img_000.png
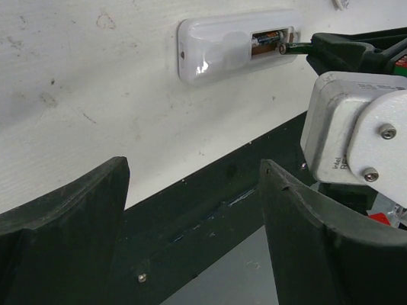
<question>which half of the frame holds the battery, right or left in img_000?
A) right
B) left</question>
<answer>A)</answer>
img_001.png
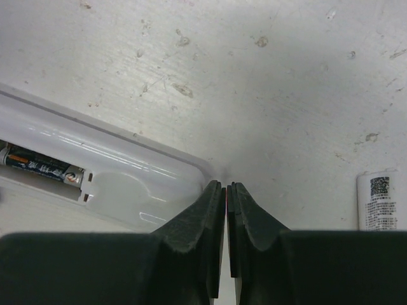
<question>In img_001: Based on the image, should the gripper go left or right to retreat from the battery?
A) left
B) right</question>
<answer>B)</answer>
